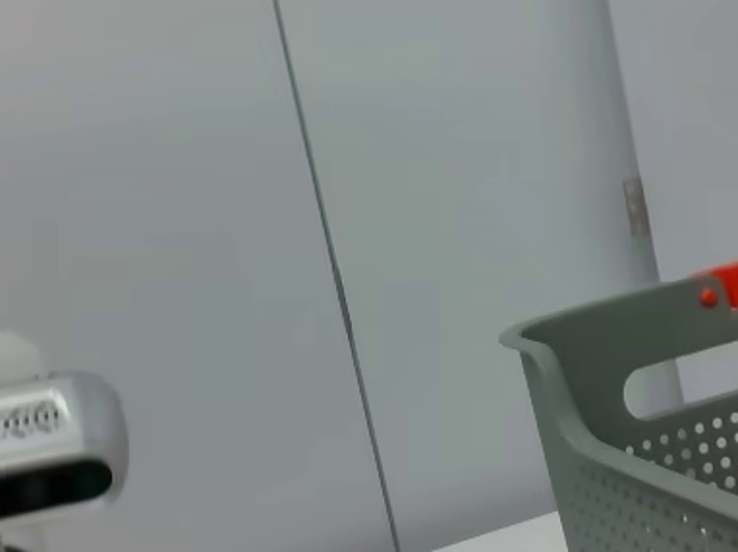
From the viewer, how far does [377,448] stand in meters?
0.882

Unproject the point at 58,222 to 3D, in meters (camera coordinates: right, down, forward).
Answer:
(-0.214, -0.037, 0.800)

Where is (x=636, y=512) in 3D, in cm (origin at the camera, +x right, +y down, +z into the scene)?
(10.0, 8.9, 44.7)

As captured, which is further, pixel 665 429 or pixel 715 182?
pixel 715 182

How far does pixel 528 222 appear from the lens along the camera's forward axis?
0.907m

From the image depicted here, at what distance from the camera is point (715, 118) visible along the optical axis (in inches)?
32.10

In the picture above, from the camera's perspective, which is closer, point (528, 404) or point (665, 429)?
point (665, 429)

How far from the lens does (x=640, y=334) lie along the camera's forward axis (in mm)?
590

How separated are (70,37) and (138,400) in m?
0.257

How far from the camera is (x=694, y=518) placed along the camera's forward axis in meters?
0.402

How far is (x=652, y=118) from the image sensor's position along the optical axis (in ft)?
2.880

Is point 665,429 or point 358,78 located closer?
point 665,429

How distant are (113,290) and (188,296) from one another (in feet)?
0.174

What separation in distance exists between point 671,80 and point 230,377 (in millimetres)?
382

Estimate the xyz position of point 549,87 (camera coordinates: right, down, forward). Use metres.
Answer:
(0.139, -0.145, 0.904)

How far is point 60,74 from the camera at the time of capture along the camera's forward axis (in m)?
0.795

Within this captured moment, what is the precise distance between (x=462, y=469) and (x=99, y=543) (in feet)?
0.906

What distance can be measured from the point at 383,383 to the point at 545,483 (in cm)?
15.6

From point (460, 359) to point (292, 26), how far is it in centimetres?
28.1

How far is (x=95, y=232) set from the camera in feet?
2.651

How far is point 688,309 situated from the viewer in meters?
0.599
